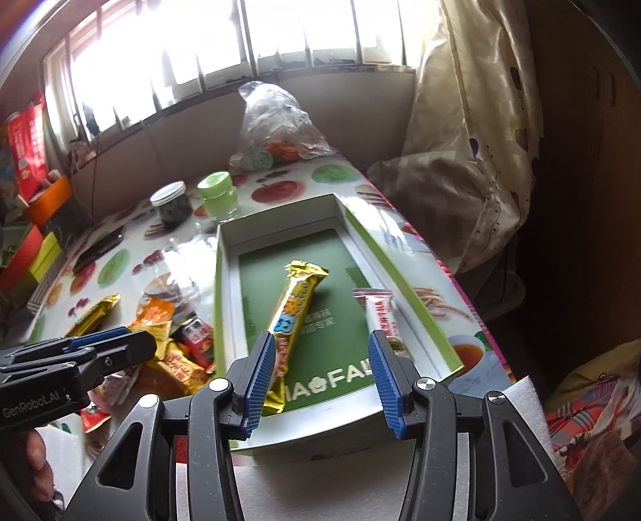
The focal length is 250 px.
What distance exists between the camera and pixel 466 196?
477mm

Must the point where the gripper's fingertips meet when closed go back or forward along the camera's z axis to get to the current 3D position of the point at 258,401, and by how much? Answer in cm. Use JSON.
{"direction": "back", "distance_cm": 4.8}

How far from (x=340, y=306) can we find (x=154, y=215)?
0.475 meters

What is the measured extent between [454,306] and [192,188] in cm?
57.8

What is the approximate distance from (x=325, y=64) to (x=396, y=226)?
1.752 ft

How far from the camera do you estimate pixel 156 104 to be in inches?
17.22

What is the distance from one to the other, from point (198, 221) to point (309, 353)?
0.313 metres

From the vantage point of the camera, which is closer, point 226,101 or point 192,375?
point 192,375

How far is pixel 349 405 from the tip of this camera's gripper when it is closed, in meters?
0.060

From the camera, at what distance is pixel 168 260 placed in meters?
0.306

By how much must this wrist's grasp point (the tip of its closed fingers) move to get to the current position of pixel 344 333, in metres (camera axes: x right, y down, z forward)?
(0.018, 0.012, 0.062)

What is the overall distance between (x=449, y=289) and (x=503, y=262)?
1.635 ft

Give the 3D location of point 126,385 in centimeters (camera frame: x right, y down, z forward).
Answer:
(-17.4, 10.2, 15.4)

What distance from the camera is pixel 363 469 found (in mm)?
114

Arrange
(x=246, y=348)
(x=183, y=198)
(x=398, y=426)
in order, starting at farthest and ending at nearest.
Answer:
(x=183, y=198) > (x=246, y=348) > (x=398, y=426)

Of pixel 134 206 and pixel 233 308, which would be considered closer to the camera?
pixel 233 308

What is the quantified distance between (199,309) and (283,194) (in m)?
0.242

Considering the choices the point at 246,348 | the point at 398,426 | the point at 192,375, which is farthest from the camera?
the point at 246,348

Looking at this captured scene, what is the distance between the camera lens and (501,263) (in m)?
0.534

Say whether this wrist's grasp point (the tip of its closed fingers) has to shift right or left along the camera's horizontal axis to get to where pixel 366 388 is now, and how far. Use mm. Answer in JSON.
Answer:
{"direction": "right", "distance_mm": 31}

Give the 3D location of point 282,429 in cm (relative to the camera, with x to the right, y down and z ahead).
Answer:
(-2.5, 10.6, 14.3)

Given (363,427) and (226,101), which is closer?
(363,427)

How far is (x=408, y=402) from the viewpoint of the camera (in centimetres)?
7.1

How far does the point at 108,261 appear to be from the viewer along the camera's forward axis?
340mm

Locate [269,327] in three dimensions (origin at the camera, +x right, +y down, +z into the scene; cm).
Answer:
(-3.8, 4.1, 18.2)

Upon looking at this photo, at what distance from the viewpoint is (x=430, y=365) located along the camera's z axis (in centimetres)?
15.9

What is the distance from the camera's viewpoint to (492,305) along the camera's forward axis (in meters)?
0.543
